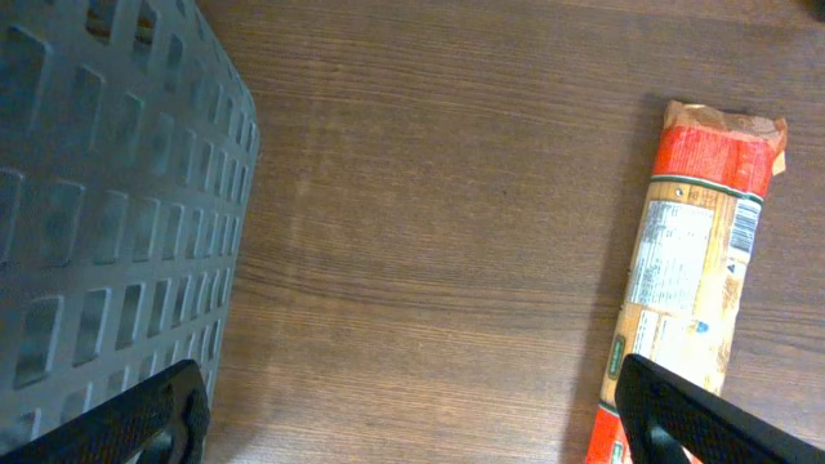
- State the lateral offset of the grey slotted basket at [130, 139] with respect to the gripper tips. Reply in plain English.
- Centering the tool tip on the grey slotted basket at [130, 139] calls for a sideways translation of 12.1 cm to the left.
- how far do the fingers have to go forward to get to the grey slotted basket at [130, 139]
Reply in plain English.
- For the fingertips to be even with the grey slotted basket at [130, 139], the arm must advance 10.6 cm.
